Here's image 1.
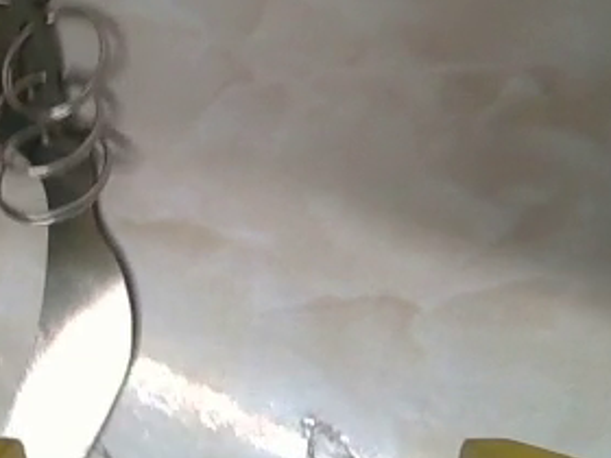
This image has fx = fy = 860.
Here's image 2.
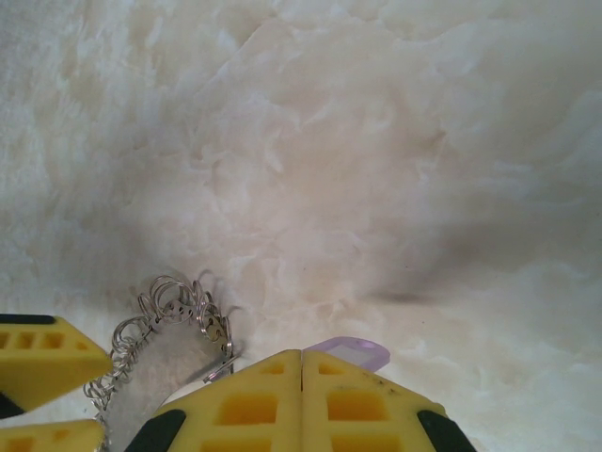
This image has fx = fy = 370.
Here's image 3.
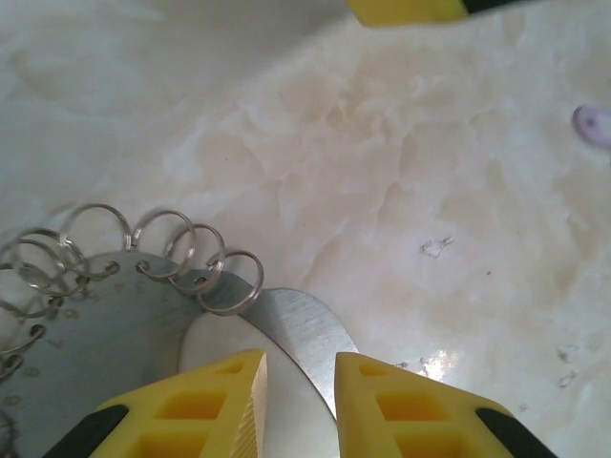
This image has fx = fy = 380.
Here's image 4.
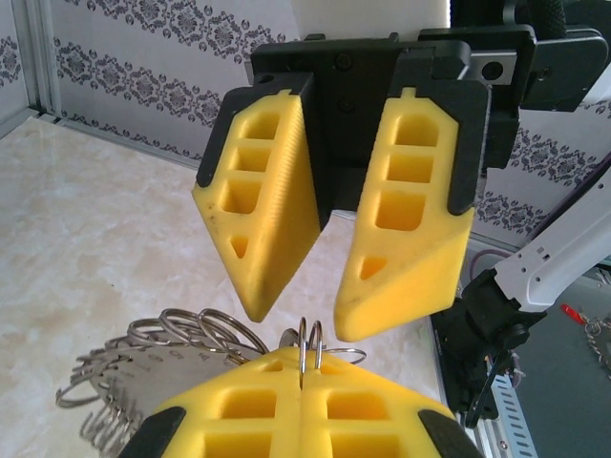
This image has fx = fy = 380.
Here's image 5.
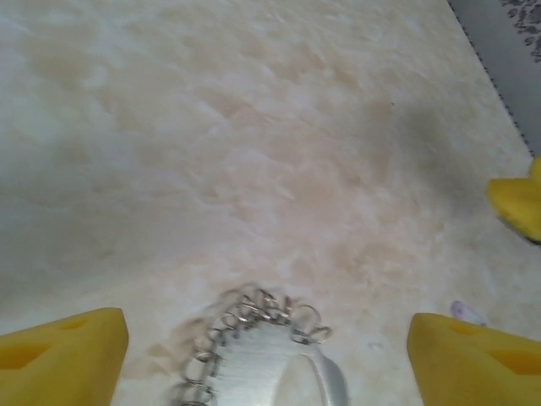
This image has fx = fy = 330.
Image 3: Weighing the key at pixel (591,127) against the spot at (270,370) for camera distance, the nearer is the spot at (270,370).
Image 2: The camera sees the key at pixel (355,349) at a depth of 0.17 metres.
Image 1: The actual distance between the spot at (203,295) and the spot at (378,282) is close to 0.03 metres.
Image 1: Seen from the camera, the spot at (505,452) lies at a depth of 0.09 metres.
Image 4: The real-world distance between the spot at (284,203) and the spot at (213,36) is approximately 0.60 metres.
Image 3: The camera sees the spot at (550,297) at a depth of 0.16 metres.
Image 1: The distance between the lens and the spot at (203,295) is 0.16 metres.
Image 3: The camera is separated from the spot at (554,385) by 0.15 metres.
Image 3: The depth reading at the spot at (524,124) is 0.18 metres.
